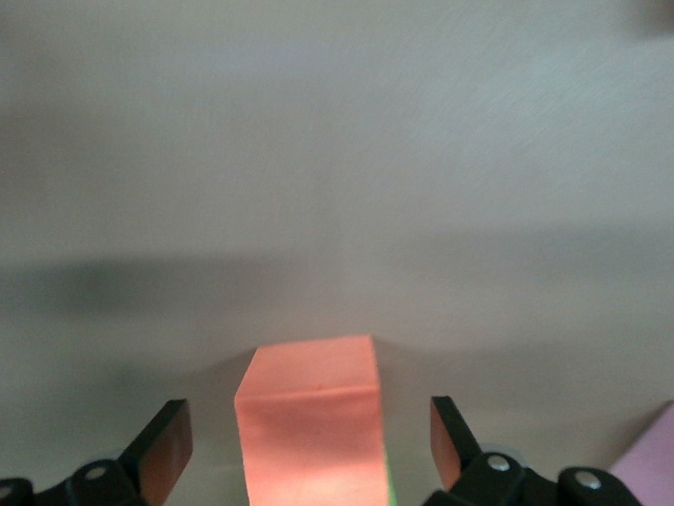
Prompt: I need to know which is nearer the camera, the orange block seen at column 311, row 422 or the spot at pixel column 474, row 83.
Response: the orange block seen at column 311, row 422

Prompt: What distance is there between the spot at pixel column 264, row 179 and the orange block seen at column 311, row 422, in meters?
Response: 0.120 m

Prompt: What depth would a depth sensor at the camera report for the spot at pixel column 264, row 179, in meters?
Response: 0.212 m

